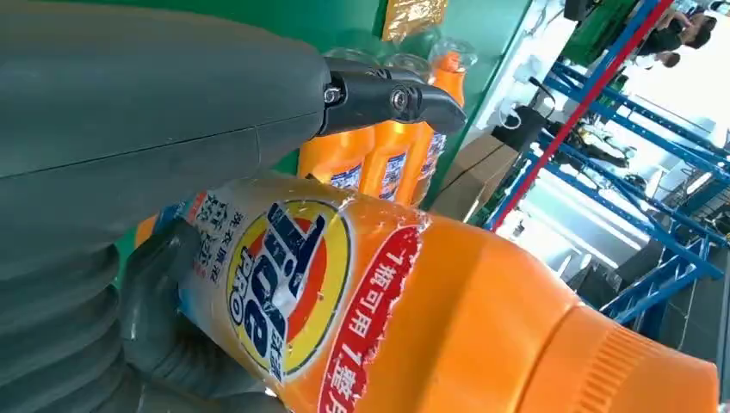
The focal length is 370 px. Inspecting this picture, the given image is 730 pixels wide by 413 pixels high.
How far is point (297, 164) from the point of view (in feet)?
1.344

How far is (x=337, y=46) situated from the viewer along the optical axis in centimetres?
35.2

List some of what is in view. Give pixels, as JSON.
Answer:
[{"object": "labelled bottle", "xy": [361, 293]}]
